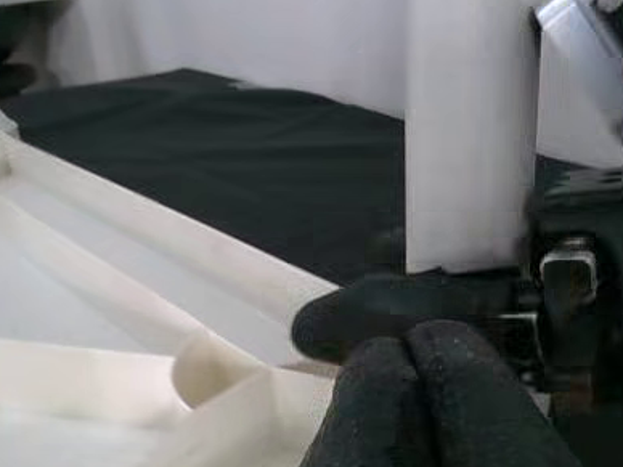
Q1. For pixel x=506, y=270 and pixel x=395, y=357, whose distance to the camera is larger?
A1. pixel x=506, y=270

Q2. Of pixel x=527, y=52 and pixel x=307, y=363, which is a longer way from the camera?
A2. pixel x=307, y=363

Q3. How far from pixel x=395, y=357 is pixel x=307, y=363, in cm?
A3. 12.8cm

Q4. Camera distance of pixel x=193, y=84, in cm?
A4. 87.8cm

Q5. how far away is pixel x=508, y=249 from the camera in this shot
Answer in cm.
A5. 17.2cm

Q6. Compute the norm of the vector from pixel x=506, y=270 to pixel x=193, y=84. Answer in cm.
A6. 76.2cm

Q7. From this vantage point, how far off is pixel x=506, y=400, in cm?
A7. 6.9cm

